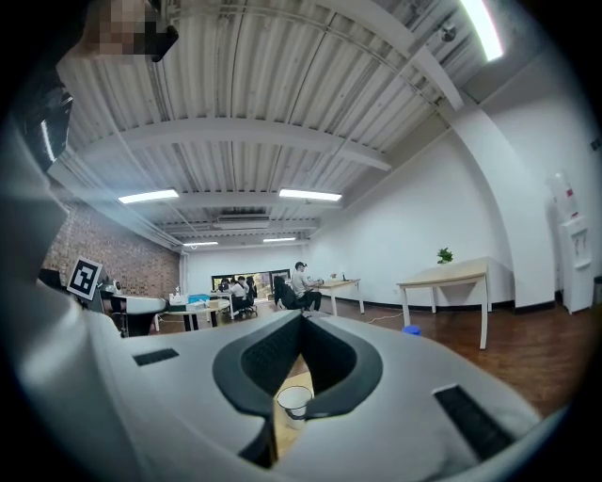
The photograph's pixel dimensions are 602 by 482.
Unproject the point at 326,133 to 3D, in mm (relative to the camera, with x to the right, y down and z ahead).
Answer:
(349, -1559, 1794)

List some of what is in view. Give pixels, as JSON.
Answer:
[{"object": "cup", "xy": [293, 402]}]

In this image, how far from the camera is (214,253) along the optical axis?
15.175 ft

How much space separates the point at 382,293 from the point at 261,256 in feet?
13.356

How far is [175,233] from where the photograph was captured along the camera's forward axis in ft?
12.287

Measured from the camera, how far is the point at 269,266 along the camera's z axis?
17.003 ft

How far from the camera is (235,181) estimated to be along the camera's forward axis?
8.195ft

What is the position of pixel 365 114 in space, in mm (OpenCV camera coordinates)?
(690, -1386, 1203)

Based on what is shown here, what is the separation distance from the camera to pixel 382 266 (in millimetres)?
2709

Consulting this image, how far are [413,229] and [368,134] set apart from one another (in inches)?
67.42

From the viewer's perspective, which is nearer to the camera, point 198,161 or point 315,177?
point 198,161

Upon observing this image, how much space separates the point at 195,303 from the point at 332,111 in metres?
2.965

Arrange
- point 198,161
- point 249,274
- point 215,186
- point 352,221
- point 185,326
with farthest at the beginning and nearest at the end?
point 249,274 → point 352,221 → point 215,186 → point 198,161 → point 185,326

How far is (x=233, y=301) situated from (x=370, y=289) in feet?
11.670

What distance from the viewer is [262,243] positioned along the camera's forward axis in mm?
5094

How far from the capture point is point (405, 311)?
1410mm

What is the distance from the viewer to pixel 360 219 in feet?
10.448

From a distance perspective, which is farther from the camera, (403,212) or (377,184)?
(377,184)
